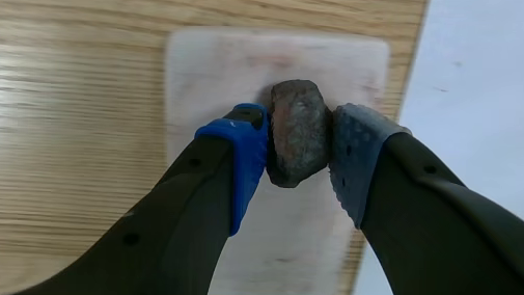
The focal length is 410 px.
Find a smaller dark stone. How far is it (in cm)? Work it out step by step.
Position in the image: (299, 139)
Endpoints: (269, 132), (329, 135)
Apparent size = √((329 − 269)² + (135 − 132)²) = 60 px
Actual size ≈ 2.0 cm
Distance from the camera = focal length × actual size ÷ apparent size = 410 × 2.0 ÷ 60 = 13.7 cm
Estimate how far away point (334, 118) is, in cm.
12.9
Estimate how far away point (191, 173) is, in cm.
10.0
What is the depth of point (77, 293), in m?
0.067
